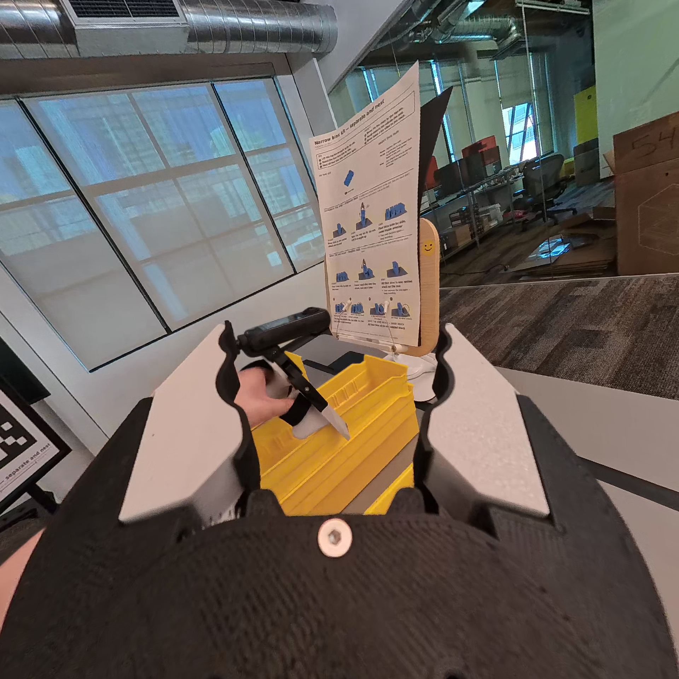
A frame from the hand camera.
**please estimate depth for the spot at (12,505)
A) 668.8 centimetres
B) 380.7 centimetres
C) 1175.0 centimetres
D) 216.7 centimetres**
D

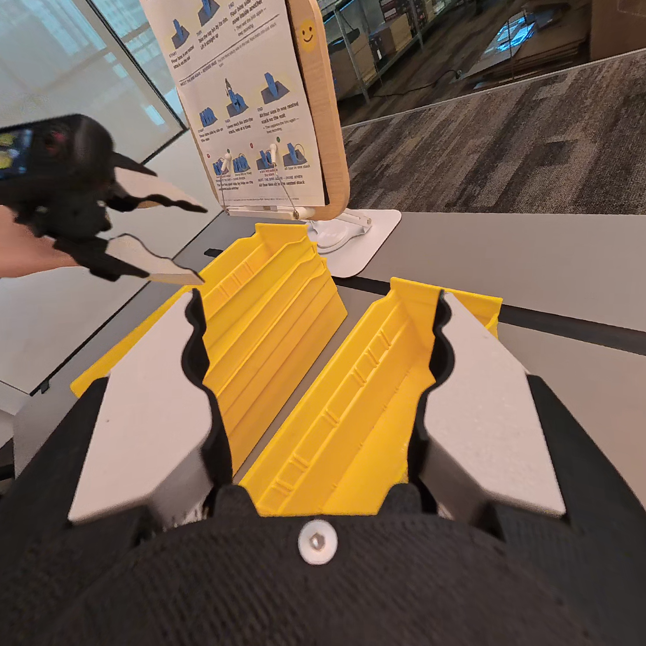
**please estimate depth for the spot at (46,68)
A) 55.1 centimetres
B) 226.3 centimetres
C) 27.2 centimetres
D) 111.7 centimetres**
B

